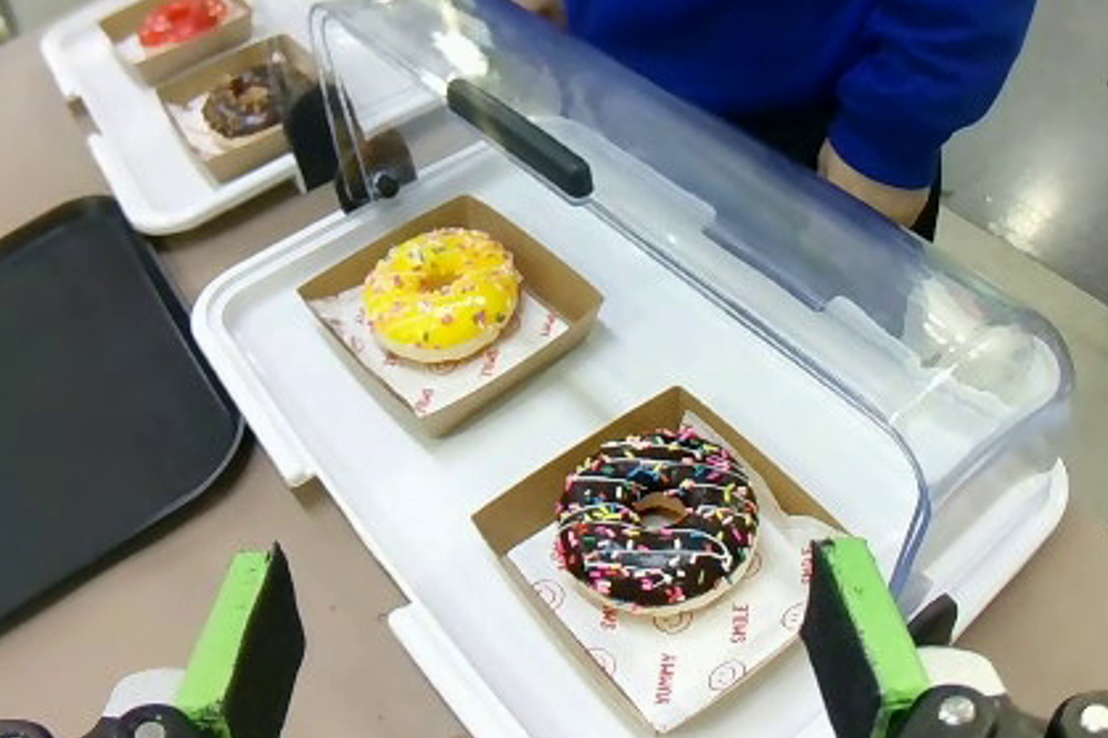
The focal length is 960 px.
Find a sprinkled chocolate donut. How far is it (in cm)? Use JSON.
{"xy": [678, 562], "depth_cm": 41.0}
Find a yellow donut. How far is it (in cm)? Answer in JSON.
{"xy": [442, 294], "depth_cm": 54.9}
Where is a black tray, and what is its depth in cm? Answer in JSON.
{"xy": [43, 408], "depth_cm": 54.2}
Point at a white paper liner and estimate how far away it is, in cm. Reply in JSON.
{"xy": [672, 665], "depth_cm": 40.4}
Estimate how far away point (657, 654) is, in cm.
40.9
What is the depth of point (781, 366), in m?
0.536
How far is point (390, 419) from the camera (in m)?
0.524
